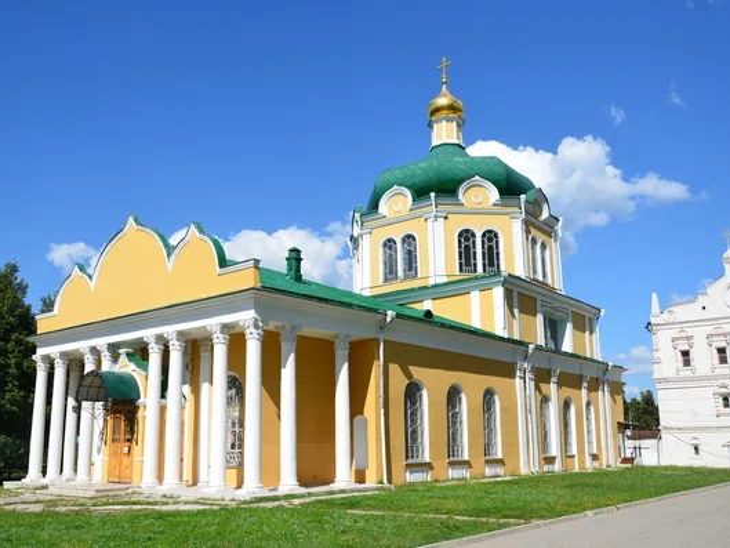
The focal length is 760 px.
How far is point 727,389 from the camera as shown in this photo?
38171 millimetres

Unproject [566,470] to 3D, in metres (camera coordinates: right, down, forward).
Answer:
(7.63, 7.43, 29.06)

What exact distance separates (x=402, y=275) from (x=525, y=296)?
4745 millimetres

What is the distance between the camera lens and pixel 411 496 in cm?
1615

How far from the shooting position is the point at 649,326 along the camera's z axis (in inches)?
1638

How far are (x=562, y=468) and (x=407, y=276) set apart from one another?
925cm

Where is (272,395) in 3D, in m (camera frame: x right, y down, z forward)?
(-2.35, 3.09, 19.29)

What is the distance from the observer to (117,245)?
70.9 ft

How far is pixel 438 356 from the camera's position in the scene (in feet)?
75.0

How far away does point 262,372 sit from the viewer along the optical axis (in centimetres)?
1922

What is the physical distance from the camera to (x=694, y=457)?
38889 millimetres

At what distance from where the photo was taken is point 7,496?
18895mm

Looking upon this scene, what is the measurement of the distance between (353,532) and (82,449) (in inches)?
542

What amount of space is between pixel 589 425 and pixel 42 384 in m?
21.5

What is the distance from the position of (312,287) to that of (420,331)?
3.41m

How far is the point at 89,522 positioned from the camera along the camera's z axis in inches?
462

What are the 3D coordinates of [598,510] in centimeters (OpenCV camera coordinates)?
(395, 400, 1299)

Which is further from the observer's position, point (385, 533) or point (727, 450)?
point (727, 450)

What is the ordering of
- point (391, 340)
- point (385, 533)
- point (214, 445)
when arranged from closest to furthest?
1. point (385, 533)
2. point (214, 445)
3. point (391, 340)

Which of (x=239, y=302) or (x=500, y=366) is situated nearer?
(x=239, y=302)

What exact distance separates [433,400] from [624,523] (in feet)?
35.8

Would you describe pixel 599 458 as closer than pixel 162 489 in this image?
No

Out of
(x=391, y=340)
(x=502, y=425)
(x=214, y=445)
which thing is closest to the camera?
(x=214, y=445)
